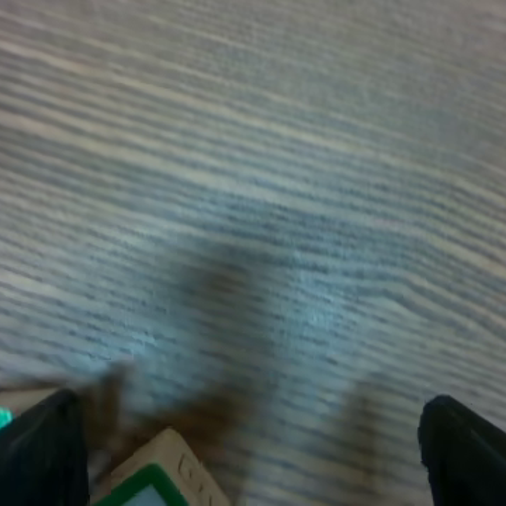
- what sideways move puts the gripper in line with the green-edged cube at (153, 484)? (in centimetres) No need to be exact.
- 2 centimeters to the left to line up with the green-edged cube at (153, 484).
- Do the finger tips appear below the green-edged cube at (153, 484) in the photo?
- No.
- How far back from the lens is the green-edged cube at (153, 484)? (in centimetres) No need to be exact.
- Approximately 9 centimeters.
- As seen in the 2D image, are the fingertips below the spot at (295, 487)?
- No.
